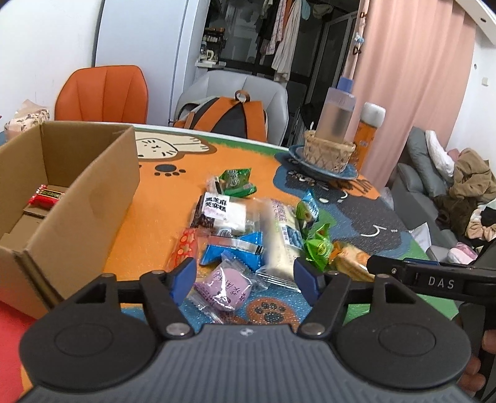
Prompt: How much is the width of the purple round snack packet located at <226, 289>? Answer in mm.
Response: 37

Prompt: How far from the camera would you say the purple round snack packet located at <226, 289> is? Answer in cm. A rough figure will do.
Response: 18

